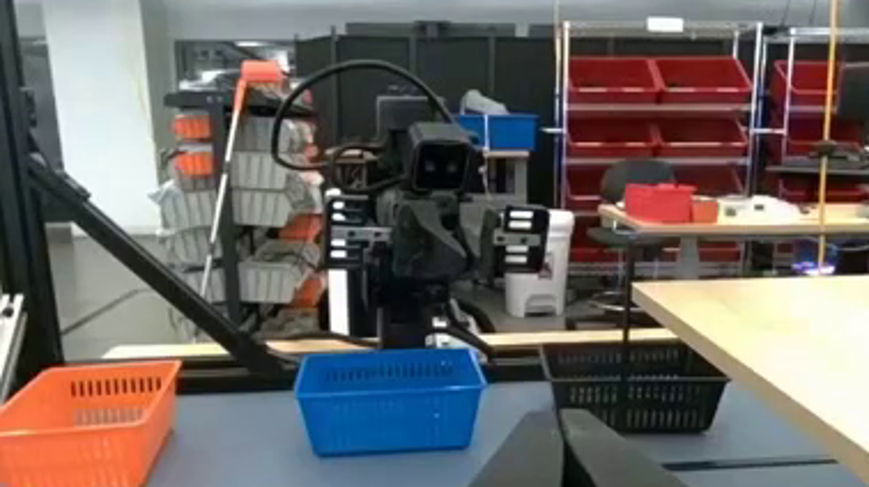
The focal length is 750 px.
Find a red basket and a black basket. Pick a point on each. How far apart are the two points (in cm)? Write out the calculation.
Red basket: pixel (700, 79), depth ~ 380.4 cm
Black basket: pixel (674, 384), depth ~ 60.3 cm
Difference in the image plane ~ 158.0 cm
Depth difference = 380.4 - 60.3 = 320.1 cm
Straight-line distance = sqrt(difference in the image plane**2 + depth difference**2) = sqrt(158.0**2 + 320.1**2) = 357.0 cm
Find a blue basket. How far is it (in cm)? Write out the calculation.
Pixel: (389, 400)
Edge pixels: (303, 406), (479, 396)
Size in pixels = sqrt((479 - 303)**2 + (406 - 396)**2) = 176 px
Real size ~ 13.5 cm
Distance = focal length * real size / size in pixels = 750 * 13.5 / 176 = 57.5 cm
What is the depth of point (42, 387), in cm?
58.6
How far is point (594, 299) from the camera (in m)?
3.616
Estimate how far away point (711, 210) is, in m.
2.477
